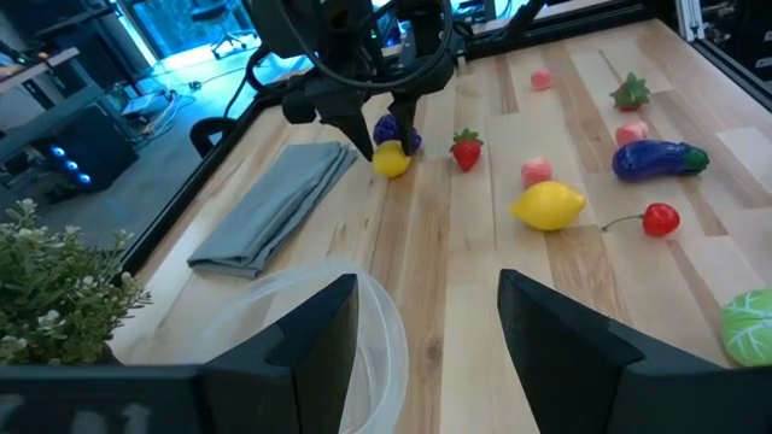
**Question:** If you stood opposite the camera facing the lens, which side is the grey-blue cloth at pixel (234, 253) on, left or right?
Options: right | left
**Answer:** right

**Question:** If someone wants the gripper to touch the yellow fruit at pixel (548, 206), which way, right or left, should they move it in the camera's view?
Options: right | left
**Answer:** right

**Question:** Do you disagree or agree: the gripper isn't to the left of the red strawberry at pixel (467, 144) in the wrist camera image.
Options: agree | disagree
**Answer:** disagree

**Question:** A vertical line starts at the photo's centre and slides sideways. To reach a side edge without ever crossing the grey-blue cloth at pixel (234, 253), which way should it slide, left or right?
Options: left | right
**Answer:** right

